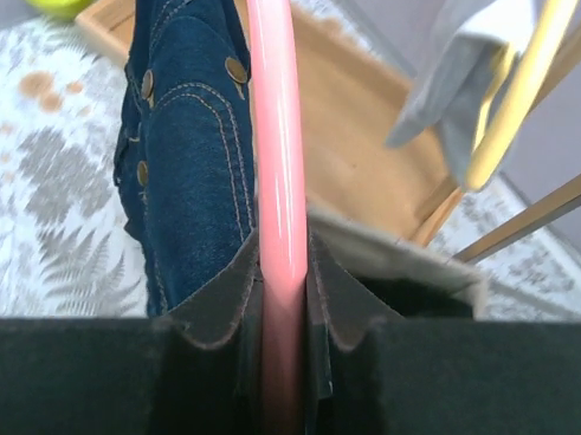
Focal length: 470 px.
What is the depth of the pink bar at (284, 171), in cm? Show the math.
Actual size ≈ 1.0 cm
Edges: (258, 173), (303, 171)
Size in pixels = sqrt((303 - 258)^2 + (173 - 171)^2) = 45 px
Distance = focal length * actual size / size in pixels = 470 * 1.0 / 45 = 10.4 cm
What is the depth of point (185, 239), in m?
0.174
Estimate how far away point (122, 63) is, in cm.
65.7
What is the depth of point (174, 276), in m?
0.168
